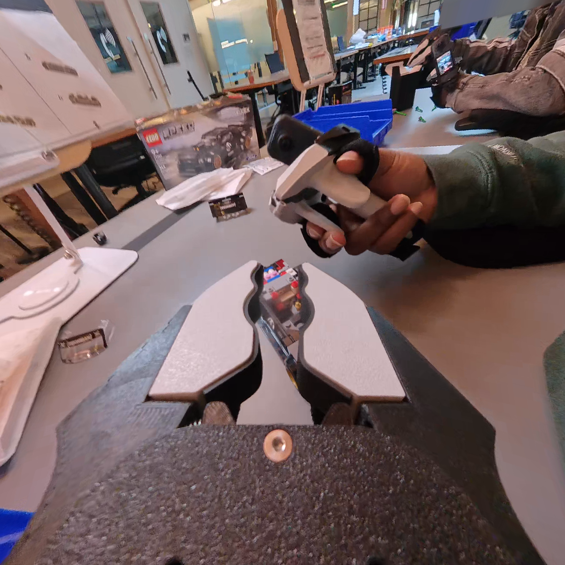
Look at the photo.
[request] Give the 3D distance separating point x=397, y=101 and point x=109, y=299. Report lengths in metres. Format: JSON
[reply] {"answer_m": 1.250}
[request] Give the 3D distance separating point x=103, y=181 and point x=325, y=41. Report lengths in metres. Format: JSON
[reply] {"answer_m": 1.847}
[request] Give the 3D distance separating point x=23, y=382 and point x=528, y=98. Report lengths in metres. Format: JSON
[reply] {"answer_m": 1.007}
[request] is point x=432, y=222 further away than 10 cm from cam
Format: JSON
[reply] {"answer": true}
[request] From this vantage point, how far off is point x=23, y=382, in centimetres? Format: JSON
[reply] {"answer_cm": 22.5}
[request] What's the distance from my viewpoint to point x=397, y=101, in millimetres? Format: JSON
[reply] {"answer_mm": 991}
